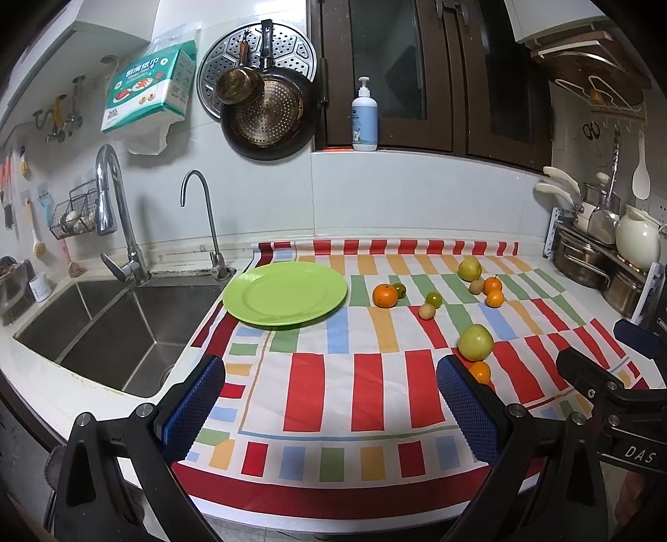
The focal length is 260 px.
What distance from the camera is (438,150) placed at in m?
0.572

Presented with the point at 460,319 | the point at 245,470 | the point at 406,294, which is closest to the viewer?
the point at 245,470

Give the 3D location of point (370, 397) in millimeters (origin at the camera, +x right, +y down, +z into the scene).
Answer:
(45, 128, 266)

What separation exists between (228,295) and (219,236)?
0.269 metres

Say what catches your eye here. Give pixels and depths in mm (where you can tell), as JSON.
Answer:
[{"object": "steel sink", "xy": [104, 329]}, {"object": "striped cloth", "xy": [374, 375], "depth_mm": 293}, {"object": "empty green plate", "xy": [285, 296], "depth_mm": 450}, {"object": "big green apple", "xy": [475, 342], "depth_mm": 281}]

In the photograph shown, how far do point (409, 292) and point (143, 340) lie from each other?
723mm

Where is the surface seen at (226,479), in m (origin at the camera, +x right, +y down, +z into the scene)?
(-0.097, 0.184, 0.174)

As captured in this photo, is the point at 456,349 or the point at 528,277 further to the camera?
the point at 528,277

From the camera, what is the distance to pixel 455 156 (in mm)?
559

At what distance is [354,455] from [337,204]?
521 mm

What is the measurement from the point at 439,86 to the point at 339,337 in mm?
668

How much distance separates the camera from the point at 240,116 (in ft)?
1.452

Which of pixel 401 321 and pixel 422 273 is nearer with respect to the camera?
pixel 401 321

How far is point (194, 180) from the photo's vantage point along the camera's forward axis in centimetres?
55.2

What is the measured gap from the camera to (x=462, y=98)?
48.8 centimetres

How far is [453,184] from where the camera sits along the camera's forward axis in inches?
21.64

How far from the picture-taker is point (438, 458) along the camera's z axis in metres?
0.187

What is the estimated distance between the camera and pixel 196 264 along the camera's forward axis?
622 millimetres
